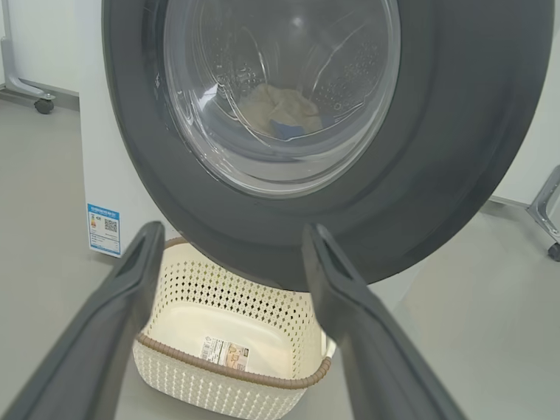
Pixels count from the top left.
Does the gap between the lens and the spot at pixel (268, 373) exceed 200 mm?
Yes.
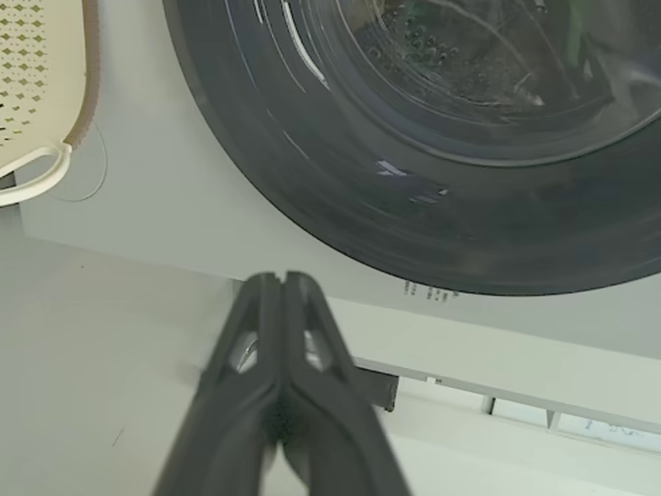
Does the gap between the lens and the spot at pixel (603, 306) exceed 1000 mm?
No.
